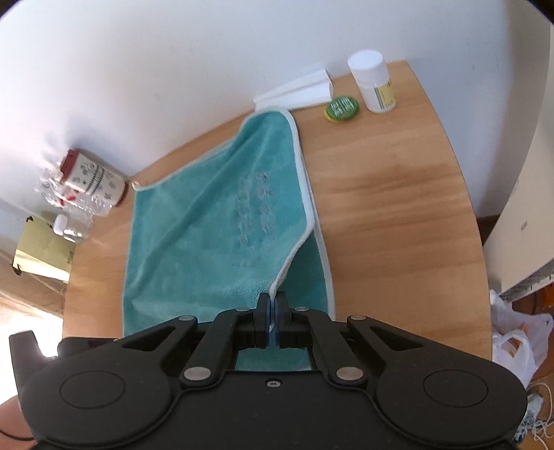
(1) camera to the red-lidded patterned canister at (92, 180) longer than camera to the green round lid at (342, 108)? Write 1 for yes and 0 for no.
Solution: 1
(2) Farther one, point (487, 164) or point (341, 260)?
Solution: It would be point (487, 164).
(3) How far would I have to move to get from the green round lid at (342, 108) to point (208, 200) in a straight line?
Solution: They're about 210 mm apart.
